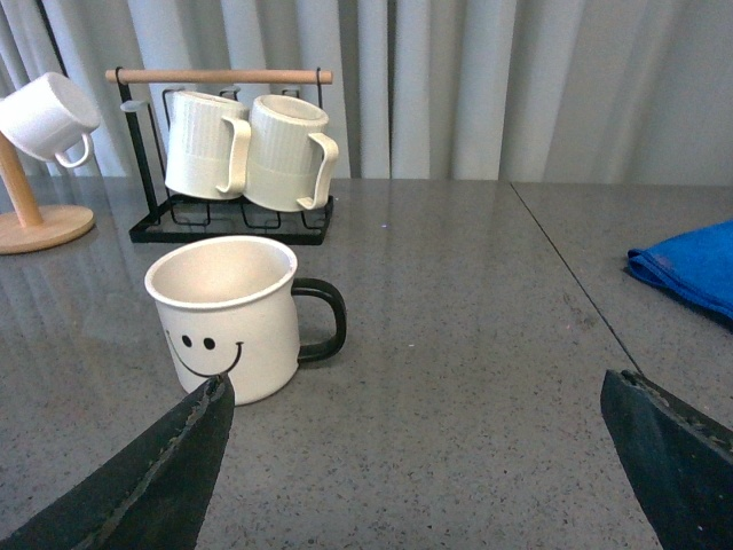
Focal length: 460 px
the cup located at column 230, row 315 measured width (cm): 11
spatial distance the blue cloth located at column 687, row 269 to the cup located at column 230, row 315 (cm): 41
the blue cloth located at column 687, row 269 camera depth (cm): 42
